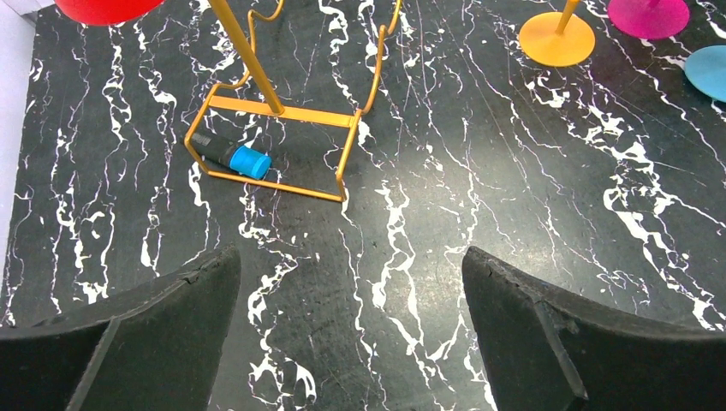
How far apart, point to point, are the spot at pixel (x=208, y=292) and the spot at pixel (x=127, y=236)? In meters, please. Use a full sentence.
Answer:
The real-world distance between the spot at pixel (x=208, y=292) and the spot at pixel (x=127, y=236) is approximately 0.303 m.
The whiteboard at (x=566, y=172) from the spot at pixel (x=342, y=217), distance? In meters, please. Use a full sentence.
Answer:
I don't see the whiteboard anywhere in the frame.
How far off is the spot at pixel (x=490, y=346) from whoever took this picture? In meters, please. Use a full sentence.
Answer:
The distance between the lens and the spot at pixel (x=490, y=346) is 0.118 m.
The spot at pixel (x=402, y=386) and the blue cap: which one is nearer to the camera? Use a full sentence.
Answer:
Between the spot at pixel (x=402, y=386) and the blue cap, the one more in the foreground is the spot at pixel (x=402, y=386).
